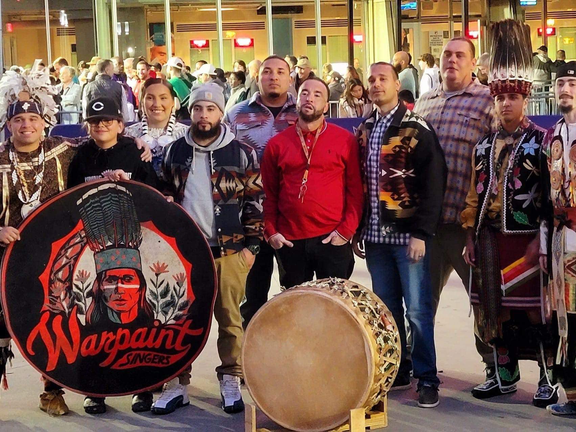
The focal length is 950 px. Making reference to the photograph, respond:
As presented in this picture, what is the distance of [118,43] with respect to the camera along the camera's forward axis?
25532mm

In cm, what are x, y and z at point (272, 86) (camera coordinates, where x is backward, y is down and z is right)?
(-580, -79, -9)

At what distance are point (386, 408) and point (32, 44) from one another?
23.1 metres

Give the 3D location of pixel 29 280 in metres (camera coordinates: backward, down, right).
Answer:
(-4.93, 0.34, -1.33)

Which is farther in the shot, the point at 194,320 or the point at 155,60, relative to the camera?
the point at 155,60

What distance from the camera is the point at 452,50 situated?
215 inches

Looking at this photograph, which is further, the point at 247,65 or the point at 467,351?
the point at 247,65

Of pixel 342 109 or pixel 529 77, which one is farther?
pixel 342 109

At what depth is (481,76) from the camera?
1183cm

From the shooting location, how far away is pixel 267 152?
545 cm

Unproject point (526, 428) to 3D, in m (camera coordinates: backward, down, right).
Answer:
(-4.79, 1.07, 1.20)

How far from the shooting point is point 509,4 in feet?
83.5

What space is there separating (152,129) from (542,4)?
73.2 ft

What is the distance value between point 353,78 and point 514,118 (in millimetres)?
8114

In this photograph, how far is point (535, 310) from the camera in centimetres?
518

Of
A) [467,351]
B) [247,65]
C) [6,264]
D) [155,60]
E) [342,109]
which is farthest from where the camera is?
[247,65]

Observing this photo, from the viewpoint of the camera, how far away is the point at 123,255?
16.8 ft

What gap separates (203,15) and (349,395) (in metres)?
22.5

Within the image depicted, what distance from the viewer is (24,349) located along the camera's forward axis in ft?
16.1

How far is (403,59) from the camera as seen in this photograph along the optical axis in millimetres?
15677

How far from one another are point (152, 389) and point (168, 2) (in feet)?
71.0

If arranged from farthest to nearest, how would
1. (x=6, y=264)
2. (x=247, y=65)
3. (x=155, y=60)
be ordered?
1. (x=247, y=65)
2. (x=155, y=60)
3. (x=6, y=264)

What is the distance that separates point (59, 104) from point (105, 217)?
9.82m
